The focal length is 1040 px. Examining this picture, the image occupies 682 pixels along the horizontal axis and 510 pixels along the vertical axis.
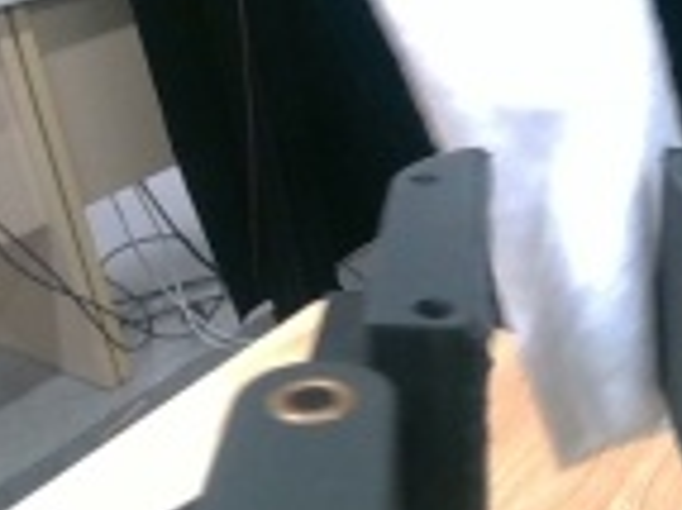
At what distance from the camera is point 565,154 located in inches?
3.86

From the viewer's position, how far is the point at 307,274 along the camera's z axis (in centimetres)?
144.8

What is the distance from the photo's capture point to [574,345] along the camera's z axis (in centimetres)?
9.7

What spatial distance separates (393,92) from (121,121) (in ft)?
1.683

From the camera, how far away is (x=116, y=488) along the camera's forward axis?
546 mm

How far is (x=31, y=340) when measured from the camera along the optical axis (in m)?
1.857

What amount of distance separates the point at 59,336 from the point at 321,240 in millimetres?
564

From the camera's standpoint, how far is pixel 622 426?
0.319 ft

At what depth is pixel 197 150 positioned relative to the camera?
4.574ft

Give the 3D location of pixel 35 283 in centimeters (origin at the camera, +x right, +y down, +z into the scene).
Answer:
(-48.7, 4.2, 174.9)

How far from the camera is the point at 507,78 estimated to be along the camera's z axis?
9.9 cm

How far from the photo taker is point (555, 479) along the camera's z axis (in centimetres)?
48.4

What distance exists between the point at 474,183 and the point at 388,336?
0.071ft

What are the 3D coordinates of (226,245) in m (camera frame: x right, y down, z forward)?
(-0.154, -0.016, 1.468)

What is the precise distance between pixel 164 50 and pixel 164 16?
0.042 meters

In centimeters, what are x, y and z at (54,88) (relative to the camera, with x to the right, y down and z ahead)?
(-40.8, -24.4, 153.6)

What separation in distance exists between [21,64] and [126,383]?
21.62 inches

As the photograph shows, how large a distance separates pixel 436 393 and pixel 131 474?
50.1cm
